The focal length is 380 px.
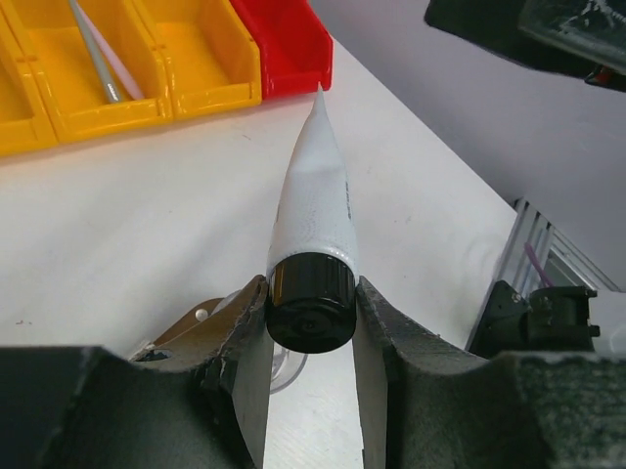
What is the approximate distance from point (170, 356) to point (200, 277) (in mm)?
355

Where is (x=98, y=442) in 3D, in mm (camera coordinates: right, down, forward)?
(-20, 19, 36)

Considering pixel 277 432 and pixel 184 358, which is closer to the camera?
pixel 184 358

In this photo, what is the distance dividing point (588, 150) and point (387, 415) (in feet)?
2.344

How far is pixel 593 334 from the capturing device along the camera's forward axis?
410mm

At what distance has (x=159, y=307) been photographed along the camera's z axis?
15.15 inches

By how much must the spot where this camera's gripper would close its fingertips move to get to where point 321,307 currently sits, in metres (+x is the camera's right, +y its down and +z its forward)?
(0.002, 0.001, -0.042)

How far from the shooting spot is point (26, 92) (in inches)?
13.55

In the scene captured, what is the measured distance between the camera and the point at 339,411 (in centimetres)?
42.2

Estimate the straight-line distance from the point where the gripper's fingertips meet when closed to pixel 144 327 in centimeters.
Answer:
28.6

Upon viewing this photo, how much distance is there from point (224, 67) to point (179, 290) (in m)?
0.321

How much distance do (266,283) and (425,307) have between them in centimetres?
43.9

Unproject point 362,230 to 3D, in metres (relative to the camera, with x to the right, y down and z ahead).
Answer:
(0.068, -0.011, 0.532)

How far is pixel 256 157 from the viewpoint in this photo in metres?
0.503

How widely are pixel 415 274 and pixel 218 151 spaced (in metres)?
0.313

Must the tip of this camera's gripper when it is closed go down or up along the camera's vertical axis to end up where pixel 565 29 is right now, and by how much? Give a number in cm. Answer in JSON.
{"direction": "up", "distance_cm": 8.6}

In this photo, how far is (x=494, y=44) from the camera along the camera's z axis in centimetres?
20.7

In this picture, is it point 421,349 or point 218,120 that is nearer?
point 421,349

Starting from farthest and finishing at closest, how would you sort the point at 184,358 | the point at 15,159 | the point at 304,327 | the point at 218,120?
the point at 218,120
the point at 15,159
the point at 304,327
the point at 184,358

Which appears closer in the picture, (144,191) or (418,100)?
(144,191)

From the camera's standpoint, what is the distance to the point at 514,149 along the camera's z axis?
0.677m

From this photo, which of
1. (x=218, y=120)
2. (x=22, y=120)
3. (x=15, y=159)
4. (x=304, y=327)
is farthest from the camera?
(x=218, y=120)

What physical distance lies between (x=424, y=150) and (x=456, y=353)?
2.047ft

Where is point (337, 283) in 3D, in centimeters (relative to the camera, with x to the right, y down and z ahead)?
(0.7, 1.3, 11.3)

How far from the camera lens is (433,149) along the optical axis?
66.4cm

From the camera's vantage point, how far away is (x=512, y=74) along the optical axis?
598 mm

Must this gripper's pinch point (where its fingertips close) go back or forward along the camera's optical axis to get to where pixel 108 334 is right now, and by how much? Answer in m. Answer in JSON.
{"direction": "forward", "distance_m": 0.207}
